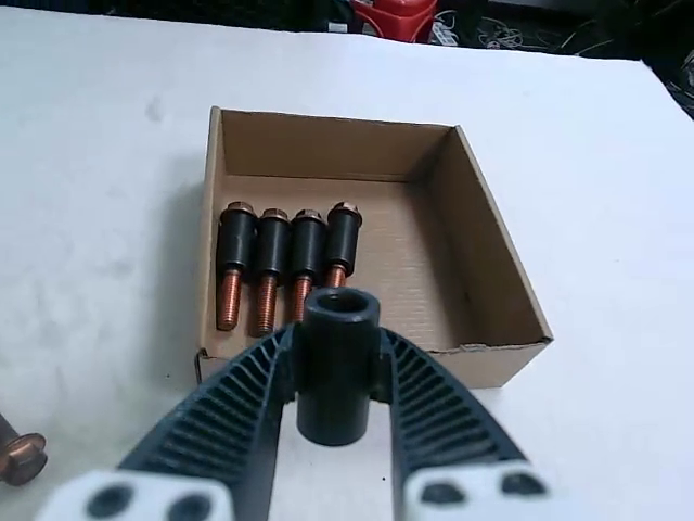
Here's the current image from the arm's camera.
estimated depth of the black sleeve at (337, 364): 12.4 cm
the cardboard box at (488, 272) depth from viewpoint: 26.1 cm
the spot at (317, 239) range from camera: 26.5 cm
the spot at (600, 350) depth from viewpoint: 27.7 cm
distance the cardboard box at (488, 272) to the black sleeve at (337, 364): 15.7 cm
